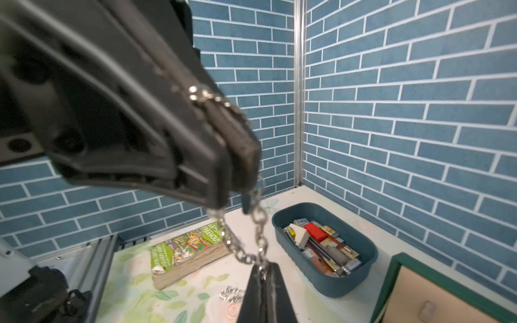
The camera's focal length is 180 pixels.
To be level with the box at column 332, row 286, the gripper must still advance 0.158 m.
You point straight at the box at column 332, row 286 after moving 0.138 m right and 0.263 m down.
